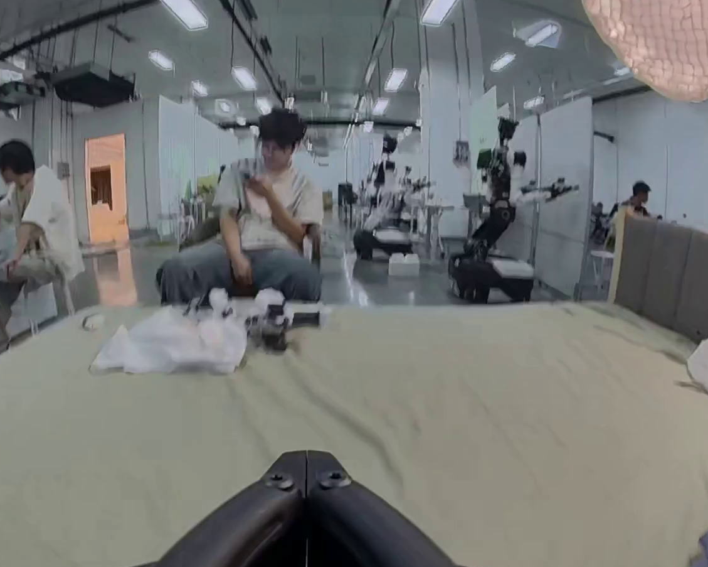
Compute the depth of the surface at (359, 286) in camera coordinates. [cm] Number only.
327
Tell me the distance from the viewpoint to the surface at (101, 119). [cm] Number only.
555
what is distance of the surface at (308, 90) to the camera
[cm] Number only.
749
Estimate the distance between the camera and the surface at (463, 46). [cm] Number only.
533
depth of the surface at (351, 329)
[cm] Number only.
91
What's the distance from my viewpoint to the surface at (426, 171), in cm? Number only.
586
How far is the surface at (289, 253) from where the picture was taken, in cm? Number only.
135
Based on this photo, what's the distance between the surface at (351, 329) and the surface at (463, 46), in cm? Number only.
654
